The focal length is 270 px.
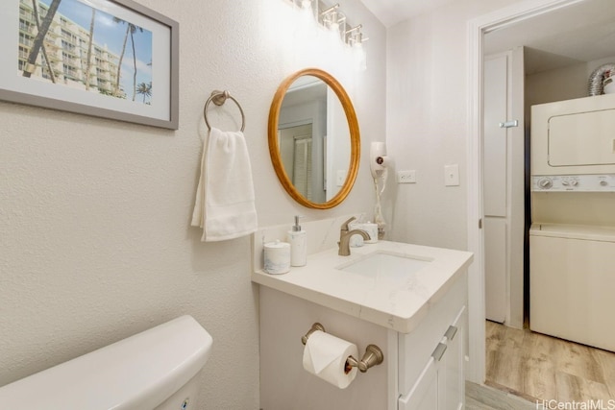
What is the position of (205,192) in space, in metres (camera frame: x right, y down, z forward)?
(-0.30, -0.04, 0.78)

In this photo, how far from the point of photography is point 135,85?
0.69 m

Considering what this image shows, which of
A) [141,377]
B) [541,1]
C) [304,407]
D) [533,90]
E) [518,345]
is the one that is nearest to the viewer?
[141,377]

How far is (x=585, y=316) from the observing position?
73.6 inches

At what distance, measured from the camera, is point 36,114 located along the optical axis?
22.0 inches

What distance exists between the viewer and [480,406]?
1378 millimetres

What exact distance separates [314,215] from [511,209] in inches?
72.7

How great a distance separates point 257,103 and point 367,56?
0.96 m

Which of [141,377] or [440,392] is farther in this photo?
[440,392]

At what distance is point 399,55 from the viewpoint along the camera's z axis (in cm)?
174

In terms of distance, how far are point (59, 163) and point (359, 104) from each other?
136 centimetres

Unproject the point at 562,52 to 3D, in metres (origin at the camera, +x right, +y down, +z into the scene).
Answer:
(2.15, -1.29, 2.27)

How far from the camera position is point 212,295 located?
86 cm

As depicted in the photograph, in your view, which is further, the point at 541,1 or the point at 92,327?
the point at 541,1

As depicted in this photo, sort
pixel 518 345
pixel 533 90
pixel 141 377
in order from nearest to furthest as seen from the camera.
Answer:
pixel 141 377 < pixel 518 345 < pixel 533 90

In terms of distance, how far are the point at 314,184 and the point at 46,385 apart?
0.99m

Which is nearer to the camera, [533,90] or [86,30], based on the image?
[86,30]

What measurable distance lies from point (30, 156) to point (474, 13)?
78.5 inches

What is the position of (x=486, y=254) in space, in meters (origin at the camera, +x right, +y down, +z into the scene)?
(1.51, 0.42, 2.27)

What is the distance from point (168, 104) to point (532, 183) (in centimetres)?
271

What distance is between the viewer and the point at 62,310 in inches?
23.2

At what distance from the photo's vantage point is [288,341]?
0.90 meters

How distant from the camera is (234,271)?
3.02ft
